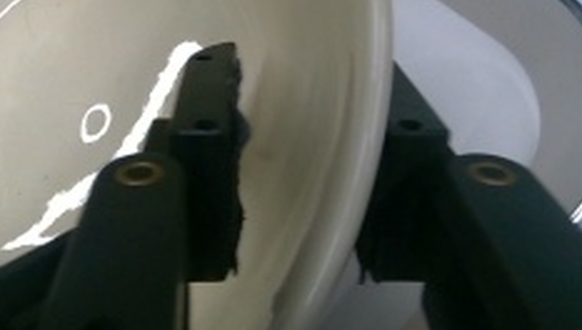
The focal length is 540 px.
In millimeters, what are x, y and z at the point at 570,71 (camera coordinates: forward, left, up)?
(116, -58, 20)

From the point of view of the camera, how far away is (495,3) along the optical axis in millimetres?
114

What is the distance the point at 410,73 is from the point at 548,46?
2.8 centimetres

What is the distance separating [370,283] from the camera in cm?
11.9

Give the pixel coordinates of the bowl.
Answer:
[33, 3]

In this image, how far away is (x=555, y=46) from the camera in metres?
0.113

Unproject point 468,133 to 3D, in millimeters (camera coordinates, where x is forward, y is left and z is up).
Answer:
(121, -38, 7)

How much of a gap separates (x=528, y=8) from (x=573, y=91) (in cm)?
2.1

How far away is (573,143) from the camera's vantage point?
0.391ft

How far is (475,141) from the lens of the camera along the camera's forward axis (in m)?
0.120

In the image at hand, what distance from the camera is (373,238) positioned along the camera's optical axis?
0.083m

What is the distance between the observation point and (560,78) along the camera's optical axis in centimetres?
11.8

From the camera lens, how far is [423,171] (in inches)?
3.08
